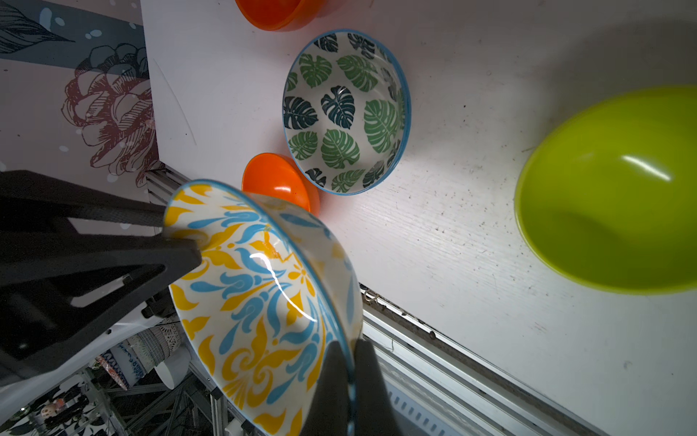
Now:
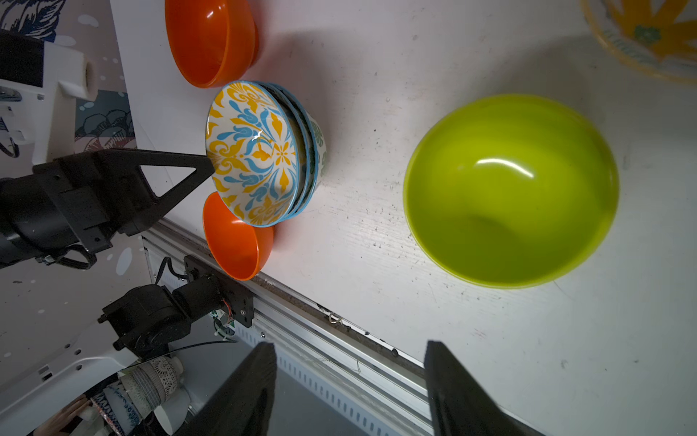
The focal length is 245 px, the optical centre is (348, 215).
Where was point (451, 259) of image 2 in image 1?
[554, 256]
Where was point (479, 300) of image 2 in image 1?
[547, 296]
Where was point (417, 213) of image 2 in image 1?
[525, 205]
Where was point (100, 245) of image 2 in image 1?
moved
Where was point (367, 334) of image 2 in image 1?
[404, 314]
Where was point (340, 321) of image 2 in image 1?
[375, 299]
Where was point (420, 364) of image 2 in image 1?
[459, 348]
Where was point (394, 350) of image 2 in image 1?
[432, 332]
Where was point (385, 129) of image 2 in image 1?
[478, 107]
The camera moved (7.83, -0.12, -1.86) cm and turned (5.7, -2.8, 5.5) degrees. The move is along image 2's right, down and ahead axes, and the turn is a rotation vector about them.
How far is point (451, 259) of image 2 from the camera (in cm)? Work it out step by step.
In image 1: (554, 256)
Lens distortion: small
Corrected for the turn = (554, 256) rotated by (-5.7, 2.8, -5.5) degrees = (584, 262)
Disparity in x = 584 − 451 = 133 px
Pixels from centre = 584 − 348 = 236 px
Depth = (focal length × move right − pixels from centre × move ahead) / disparity = (245 × 7.83 − 236 × (-1.86)) / 133 = (1918.35 − (-438.96)) / 133 = 2357.31 / 133 = 17.7 cm
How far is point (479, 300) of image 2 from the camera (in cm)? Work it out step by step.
In image 1: (547, 296)
Lens distortion: small
Corrected for the turn = (547, 296) rotated by (-5.7, 2.8, -5.5) degrees = (584, 306)
Disparity in x = 584 − 479 = 105 px
Pixels from centre = 584 − 348 = 236 px
Depth = (focal length × move right − pixels from centre × move ahead) / disparity = (245 × 7.83 − 236 × (-1.86)) / 105 = (1918.35 − (-438.96)) / 105 = 2357.31 / 105 = 22.5 cm
